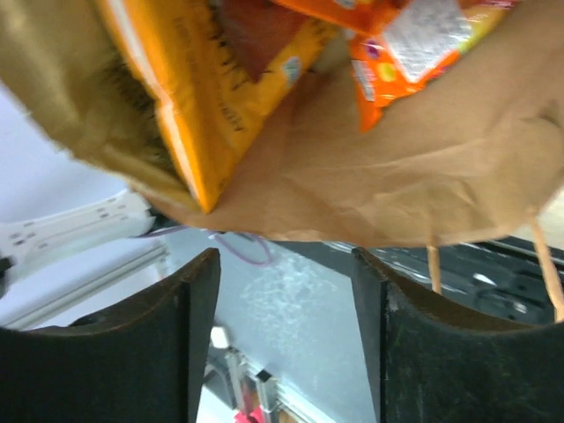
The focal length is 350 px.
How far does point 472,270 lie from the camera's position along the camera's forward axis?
0.372 m

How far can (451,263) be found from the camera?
38.6cm

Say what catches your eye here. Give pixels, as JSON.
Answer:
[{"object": "orange packet", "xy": [199, 97]}]

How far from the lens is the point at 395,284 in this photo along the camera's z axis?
0.099m

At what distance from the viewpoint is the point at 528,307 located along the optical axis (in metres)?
0.345

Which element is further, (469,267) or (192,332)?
(469,267)

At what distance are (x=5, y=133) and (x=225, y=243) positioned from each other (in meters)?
0.453

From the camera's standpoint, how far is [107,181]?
80.1cm

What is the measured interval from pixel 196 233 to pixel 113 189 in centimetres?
23.7

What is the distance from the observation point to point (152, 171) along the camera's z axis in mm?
225

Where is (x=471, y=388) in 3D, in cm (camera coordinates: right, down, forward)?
(3.0, 2.8, 5.7)

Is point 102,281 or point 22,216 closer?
point 22,216

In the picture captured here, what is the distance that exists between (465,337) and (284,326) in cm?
67.1

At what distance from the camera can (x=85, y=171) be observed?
0.755 meters

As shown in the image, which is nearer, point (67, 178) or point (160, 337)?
point (160, 337)

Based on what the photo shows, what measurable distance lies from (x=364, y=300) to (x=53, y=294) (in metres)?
0.847

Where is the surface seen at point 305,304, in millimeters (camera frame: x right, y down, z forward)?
(31, 155, 609)

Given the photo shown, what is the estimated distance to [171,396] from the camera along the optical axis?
8.4cm
